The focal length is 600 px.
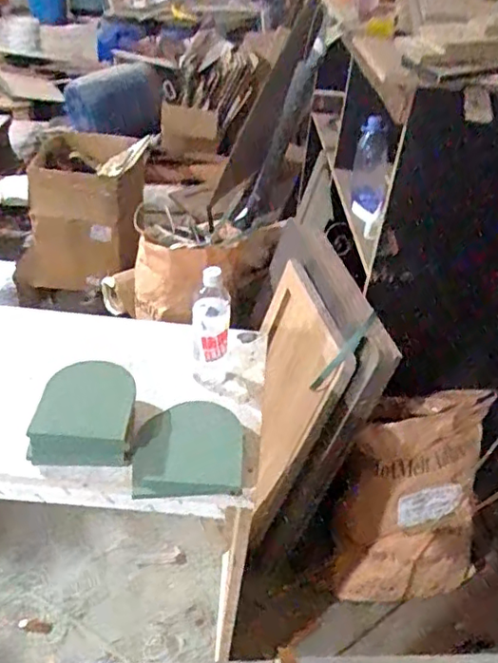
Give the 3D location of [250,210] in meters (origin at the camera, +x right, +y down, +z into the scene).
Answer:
(0.005, -0.436, 2.152)

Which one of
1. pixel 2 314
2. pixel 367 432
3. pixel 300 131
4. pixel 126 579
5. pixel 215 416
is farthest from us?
pixel 300 131

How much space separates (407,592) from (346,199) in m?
1.049

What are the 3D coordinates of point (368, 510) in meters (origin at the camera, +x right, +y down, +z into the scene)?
(0.303, 0.455, 1.516)

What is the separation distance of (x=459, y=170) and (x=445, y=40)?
25.7 centimetres

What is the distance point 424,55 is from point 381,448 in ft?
2.822

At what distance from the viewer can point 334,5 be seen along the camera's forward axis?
159.8 cm

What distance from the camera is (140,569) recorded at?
161.8cm

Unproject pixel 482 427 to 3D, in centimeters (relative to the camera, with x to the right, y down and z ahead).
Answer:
(57.2, 23.7, 146.9)

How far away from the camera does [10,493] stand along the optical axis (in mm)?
1268

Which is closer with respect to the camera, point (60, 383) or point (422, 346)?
point (60, 383)

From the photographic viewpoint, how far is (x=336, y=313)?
158.3 centimetres

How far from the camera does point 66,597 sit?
1.554 metres

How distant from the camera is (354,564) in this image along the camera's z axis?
5.101 ft

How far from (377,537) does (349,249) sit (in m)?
0.745

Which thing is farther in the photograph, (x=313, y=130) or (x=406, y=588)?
(x=313, y=130)

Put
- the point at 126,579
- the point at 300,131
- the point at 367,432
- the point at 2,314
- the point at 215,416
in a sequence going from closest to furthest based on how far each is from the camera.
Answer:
the point at 215,416 < the point at 2,314 < the point at 367,432 < the point at 126,579 < the point at 300,131

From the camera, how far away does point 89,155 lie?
2640 mm

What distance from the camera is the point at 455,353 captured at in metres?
1.455

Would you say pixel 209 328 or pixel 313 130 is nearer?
pixel 209 328

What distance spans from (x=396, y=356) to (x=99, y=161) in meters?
1.959

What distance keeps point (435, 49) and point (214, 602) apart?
1377mm

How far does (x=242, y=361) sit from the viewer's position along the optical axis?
1148 millimetres
